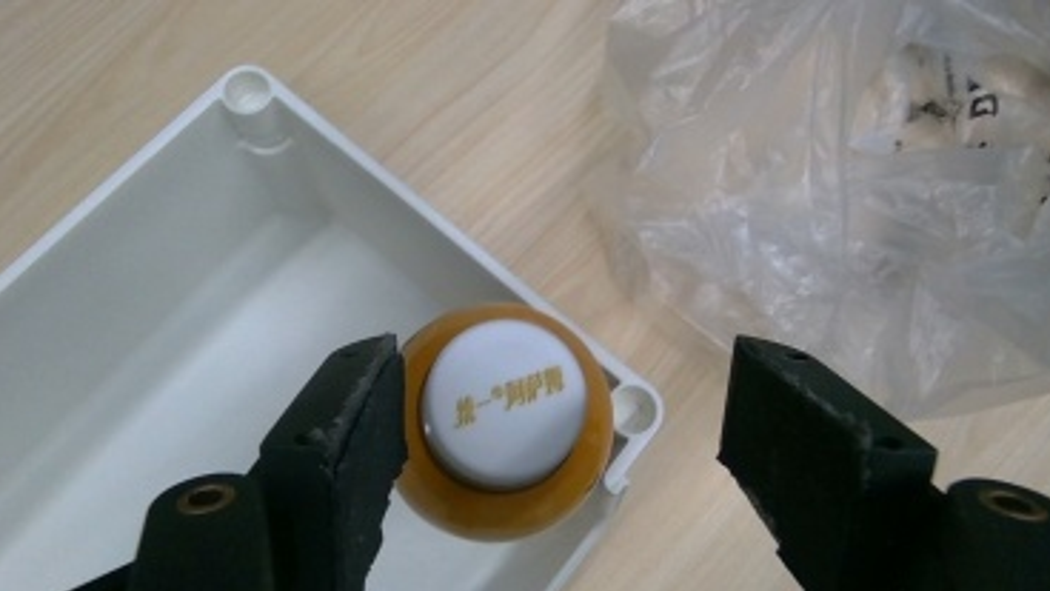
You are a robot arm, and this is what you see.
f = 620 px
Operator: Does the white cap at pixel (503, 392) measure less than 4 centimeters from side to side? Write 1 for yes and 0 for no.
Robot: 1
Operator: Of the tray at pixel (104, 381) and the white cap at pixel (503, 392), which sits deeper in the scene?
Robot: The tray is further.
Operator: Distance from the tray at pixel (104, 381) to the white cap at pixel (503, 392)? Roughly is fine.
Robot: About 23 centimeters.
